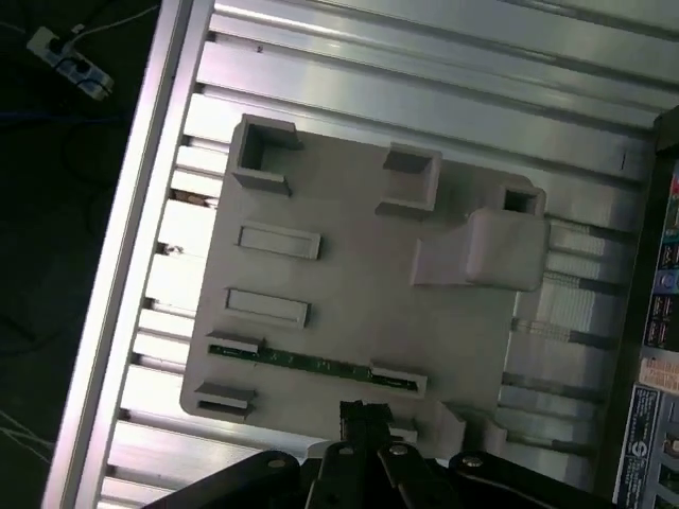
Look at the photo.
Prompt: Which one is physically more compact, the grey fixture block seen at (256, 235) or the socket?
Response: the grey fixture block

Prompt: From the camera's view, to reach the grey fixture block seen at (256, 235), which way must the socket travel horizontally?
Response: right

Prompt: If the robot picked up the socket and carried it to the grey fixture block seen at (256, 235), would that object end up farther from the camera or closer to it than where it started?
Response: closer

Prompt: Moving the grey fixture block seen at (256, 235) toward the socket: up or down, as seen in the picture?
Response: up

